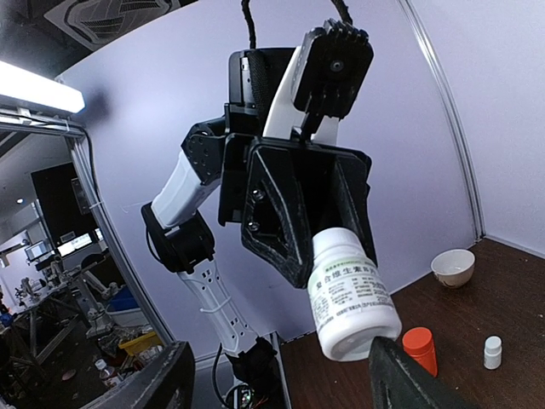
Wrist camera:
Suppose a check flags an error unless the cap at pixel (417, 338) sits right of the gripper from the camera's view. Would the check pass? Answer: Yes.
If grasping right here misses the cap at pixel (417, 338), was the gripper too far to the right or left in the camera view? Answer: Left.
